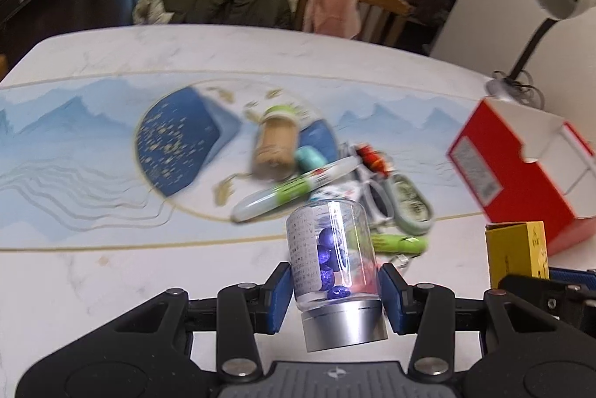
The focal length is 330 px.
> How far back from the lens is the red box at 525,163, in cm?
35.2
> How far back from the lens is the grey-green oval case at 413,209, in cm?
36.2
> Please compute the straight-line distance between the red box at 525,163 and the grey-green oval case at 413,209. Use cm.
15.4
